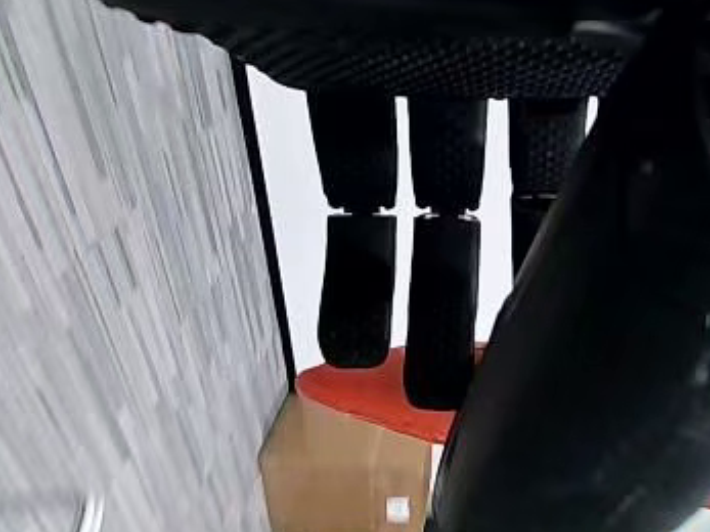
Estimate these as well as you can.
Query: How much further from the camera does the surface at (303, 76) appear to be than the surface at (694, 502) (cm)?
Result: 2
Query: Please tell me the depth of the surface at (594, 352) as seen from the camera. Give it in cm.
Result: 6
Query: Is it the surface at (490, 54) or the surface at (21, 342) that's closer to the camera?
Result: surface at (490, 54)
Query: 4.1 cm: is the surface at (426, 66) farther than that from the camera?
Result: yes
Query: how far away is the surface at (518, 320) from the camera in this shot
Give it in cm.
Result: 7
